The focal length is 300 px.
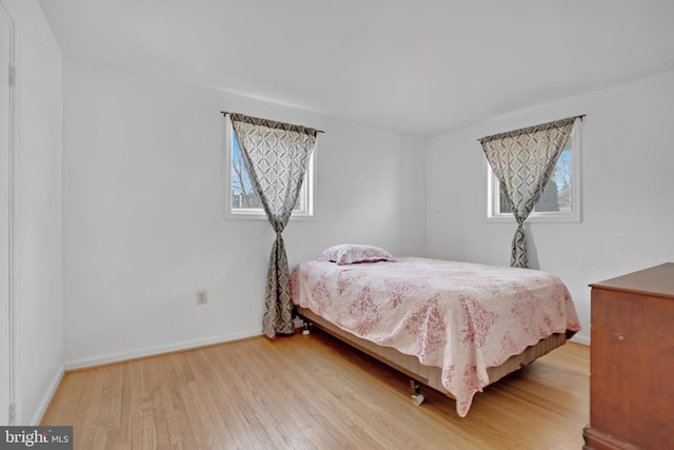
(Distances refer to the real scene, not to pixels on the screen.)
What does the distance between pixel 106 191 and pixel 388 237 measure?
2.96 m

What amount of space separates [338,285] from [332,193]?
132cm

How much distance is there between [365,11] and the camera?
1.76m

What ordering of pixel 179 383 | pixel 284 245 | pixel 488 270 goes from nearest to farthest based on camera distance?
pixel 179 383
pixel 488 270
pixel 284 245

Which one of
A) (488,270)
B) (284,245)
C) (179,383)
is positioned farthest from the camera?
(284,245)

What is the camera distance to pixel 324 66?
2.38 m

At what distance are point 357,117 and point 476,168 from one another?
1.58 meters

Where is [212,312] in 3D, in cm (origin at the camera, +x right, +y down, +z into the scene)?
(-113, 79, 275)

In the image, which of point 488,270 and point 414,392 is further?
point 488,270

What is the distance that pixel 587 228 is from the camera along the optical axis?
9.23 feet

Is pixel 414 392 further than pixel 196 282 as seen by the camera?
No

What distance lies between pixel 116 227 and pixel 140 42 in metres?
1.36

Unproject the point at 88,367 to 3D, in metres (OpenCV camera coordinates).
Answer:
(-1.84, 1.06, 2.25)

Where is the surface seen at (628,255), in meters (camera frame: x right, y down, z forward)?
(2.49, 0.26, 2.59)

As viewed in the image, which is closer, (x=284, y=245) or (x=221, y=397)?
(x=221, y=397)

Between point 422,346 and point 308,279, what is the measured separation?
141 cm

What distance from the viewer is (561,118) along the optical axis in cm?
296

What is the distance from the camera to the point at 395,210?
13.2 feet

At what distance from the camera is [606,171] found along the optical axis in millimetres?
2715

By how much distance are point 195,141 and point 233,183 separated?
0.49 metres

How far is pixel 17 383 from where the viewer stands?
138cm

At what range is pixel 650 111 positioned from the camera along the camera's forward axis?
250cm

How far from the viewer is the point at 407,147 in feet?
13.6
